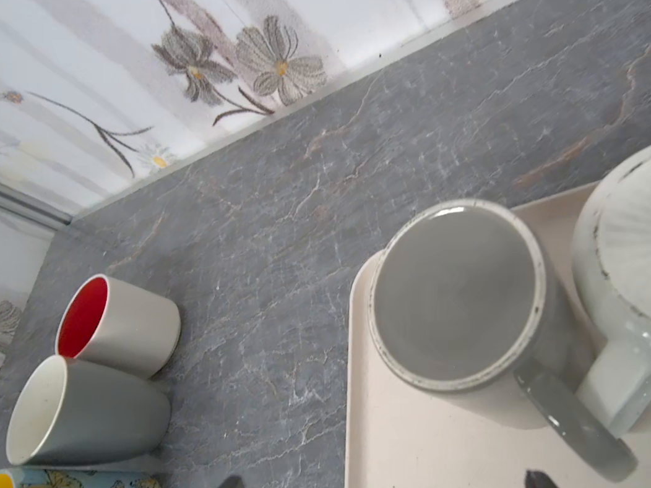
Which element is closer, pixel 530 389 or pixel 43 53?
pixel 530 389

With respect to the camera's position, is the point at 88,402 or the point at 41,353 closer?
the point at 88,402

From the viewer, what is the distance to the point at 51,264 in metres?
0.80

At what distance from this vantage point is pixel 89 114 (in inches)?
25.37

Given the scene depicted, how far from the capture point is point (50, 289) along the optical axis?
754mm

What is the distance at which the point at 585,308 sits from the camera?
0.16 metres

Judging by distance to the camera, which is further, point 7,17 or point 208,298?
point 7,17

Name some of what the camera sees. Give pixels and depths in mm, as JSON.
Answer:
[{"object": "grey mug", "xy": [456, 290], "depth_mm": 159}]

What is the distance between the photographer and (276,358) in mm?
368

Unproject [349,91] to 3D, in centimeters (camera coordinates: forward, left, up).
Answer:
(45.8, -2.9, 15.3)

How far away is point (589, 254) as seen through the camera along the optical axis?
154 millimetres

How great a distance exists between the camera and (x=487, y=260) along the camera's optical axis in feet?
0.51

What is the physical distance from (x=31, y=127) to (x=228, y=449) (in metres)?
0.57

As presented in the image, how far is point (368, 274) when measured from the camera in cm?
32.6

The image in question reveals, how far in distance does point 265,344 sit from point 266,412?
0.06 m

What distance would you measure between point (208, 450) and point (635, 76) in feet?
1.41

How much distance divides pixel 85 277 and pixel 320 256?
466 mm

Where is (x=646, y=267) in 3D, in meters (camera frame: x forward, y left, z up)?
(0.140, -0.119, -0.008)
